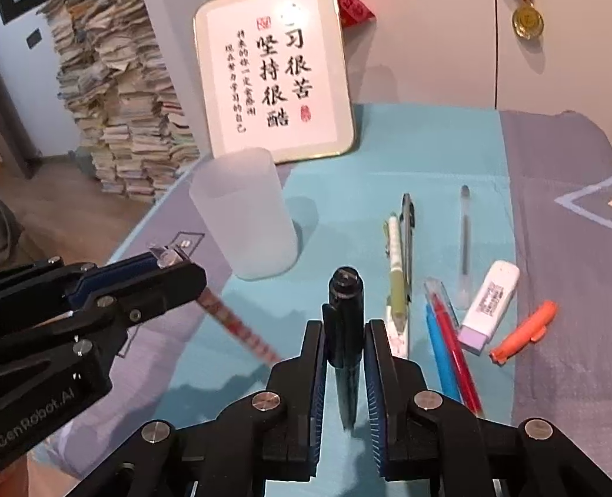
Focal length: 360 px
**Estimate how far the blue pen at x=441, y=353 lies from the framed calligraphy sign at x=276, y=71 in the physical scene.**
Approximately 37.2 cm

**i need the depth for the black pen at x=409, y=224**
Approximately 32.5 cm

**the dark capped pen at x=345, y=306 or the green-and-white pen at x=395, y=271 nearer to camera**
The dark capped pen

**Find the distance between the white-and-lilac correction tape at x=488, y=306 and point x=45, y=220.**
Approximately 232.2 cm

**Is the camera more than 11 cm away from the blue pen at x=441, y=353?**
Yes

**I want to know how far the frosted plastic cup at x=247, y=218 is from the camera.**
Approximately 27.9 cm

**Depth to point x=79, y=149, please.**
Approximately 178.4 cm

